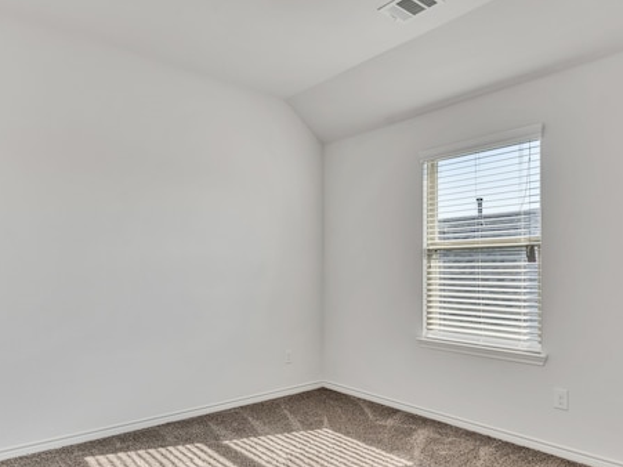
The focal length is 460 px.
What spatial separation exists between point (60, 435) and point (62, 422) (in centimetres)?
8

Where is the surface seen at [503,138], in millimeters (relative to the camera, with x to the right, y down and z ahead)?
(1248, -611, 3061)

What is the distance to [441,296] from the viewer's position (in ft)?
11.2

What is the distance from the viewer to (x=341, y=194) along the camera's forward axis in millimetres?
4144

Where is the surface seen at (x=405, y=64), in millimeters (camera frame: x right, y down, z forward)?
(634, -1143, 3191)

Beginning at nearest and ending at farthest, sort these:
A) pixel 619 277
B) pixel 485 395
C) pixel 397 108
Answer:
1. pixel 619 277
2. pixel 485 395
3. pixel 397 108

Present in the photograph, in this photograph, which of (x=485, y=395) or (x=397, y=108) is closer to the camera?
(x=485, y=395)

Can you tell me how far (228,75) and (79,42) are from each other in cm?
105

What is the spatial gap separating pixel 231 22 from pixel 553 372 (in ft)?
9.35

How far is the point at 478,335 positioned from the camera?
10.4 ft

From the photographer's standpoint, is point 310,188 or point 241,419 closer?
point 241,419

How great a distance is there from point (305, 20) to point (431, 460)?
268 centimetres

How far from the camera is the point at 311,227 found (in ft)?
13.8

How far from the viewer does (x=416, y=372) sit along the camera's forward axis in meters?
3.47

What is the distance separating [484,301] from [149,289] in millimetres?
2307

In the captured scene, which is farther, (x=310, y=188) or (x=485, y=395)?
(x=310, y=188)

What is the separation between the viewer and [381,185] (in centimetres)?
382

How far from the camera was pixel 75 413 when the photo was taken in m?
2.74

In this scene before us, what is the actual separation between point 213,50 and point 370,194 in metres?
1.66

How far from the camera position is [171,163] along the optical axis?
10.8ft

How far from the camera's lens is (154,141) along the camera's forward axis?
126 inches

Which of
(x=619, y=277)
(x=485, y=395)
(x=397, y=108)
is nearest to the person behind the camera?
(x=619, y=277)

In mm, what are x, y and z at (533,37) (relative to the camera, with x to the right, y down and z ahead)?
(1249, -1095, 2684)
